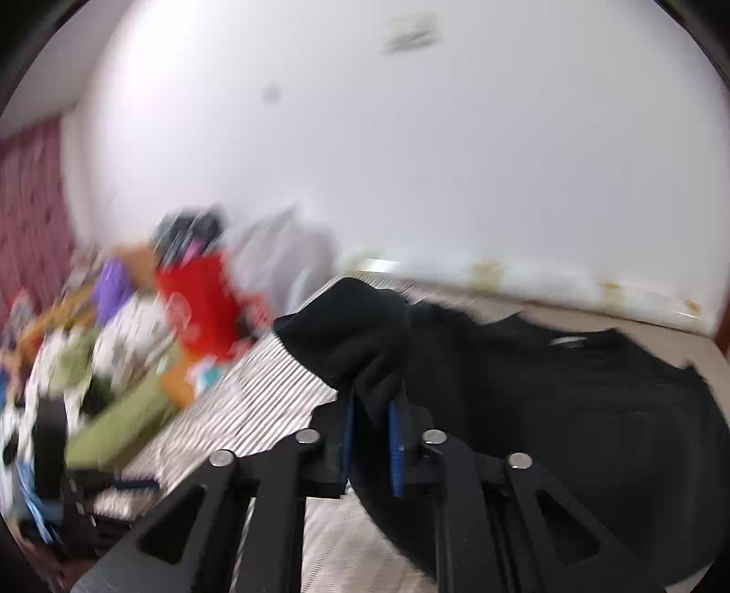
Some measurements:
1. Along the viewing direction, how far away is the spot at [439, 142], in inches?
16.4 in
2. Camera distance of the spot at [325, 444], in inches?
3.0 in
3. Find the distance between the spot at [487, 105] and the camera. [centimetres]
35.0 cm
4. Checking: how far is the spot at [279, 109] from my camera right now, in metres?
0.483 m
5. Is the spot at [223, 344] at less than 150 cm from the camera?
yes
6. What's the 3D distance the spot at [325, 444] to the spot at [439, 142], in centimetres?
49.4 cm
